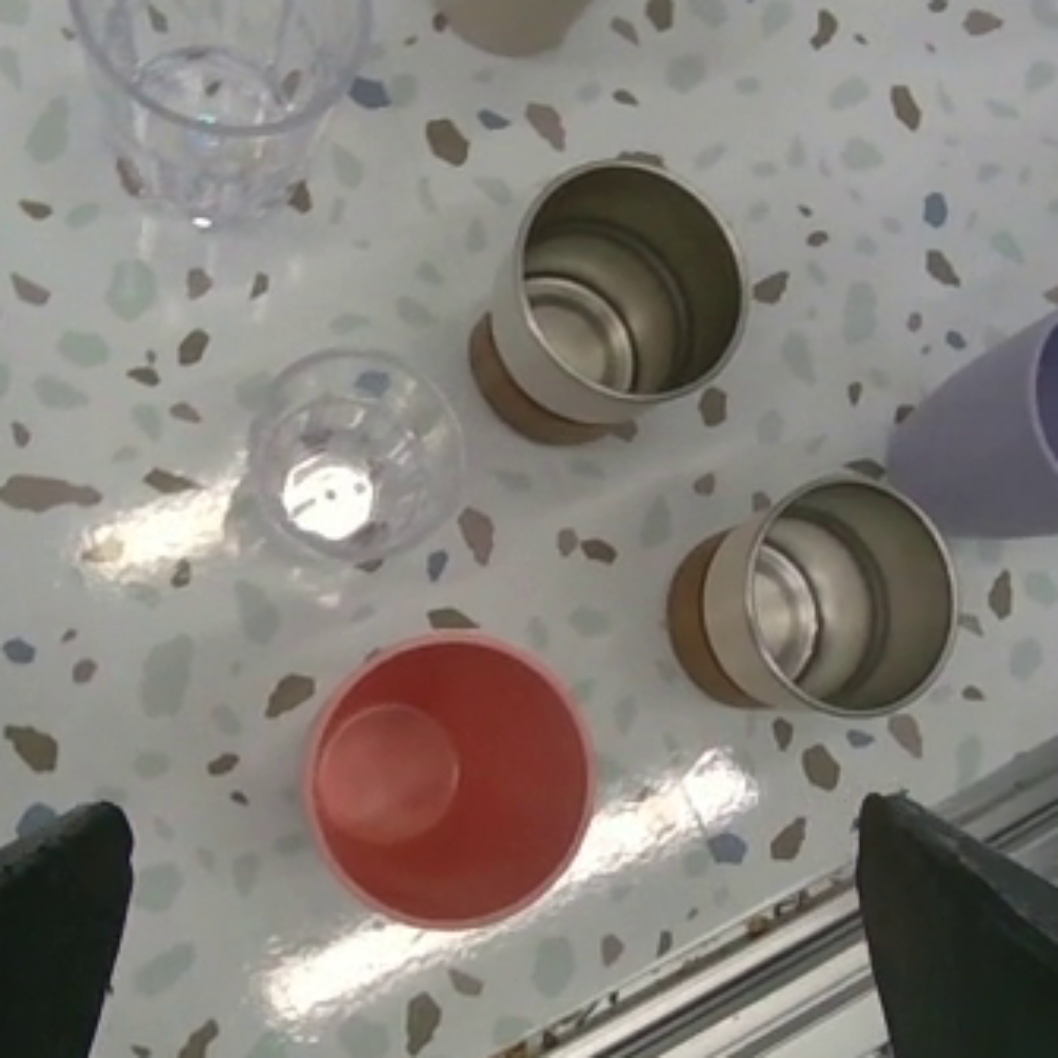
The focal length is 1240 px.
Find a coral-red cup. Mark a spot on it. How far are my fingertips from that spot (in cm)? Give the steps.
Where the fingertips would meet: at (495, 813), depth ≈ 14.8 cm
Coral-red cup: at (450, 775), depth ≈ 42.5 cm
Forward = object depth − fingertip depth = 42.5 − 14.8 = 27.7 cm
Right of the fingertips ≈ -3.1 cm
Down from the fingertips ≈ 3.2 cm
Distance = √(forward² + right² + down²) = √(27.7² + (-3.1)² + 3.2²) = 28.1 cm
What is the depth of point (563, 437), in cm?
43.9
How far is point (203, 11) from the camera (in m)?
0.412
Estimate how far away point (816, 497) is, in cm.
41.8
